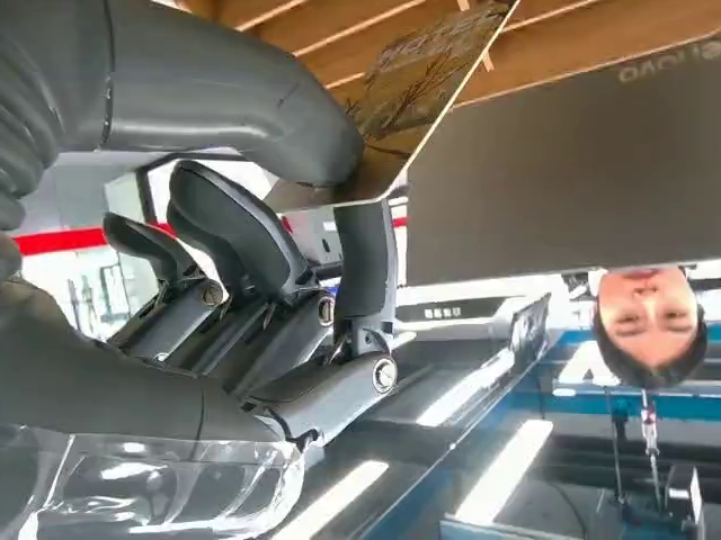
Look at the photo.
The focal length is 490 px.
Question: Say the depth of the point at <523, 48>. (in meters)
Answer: 0.245 meters

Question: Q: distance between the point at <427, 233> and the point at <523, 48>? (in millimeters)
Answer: 148 millimeters

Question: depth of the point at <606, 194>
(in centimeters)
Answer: 30.2 centimeters

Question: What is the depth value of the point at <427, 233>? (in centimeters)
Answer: 36.2 centimeters

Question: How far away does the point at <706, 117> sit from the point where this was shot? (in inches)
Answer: 11.3 inches

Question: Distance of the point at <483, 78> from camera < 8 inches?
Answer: no

